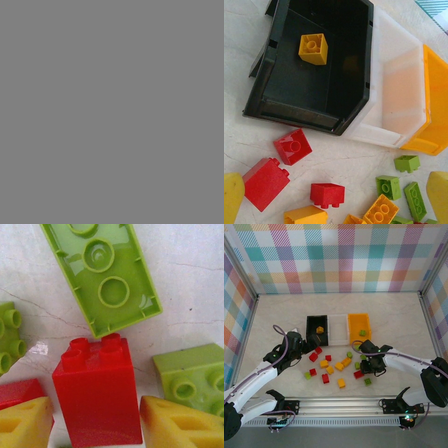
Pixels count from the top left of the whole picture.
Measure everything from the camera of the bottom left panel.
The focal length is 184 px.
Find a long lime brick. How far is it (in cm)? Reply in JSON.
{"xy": [104, 275], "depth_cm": 7.9}
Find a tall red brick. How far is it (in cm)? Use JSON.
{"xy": [97, 387], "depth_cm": 7.3}
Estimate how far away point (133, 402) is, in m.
0.075
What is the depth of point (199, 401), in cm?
8.2
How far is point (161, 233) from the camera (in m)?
0.079
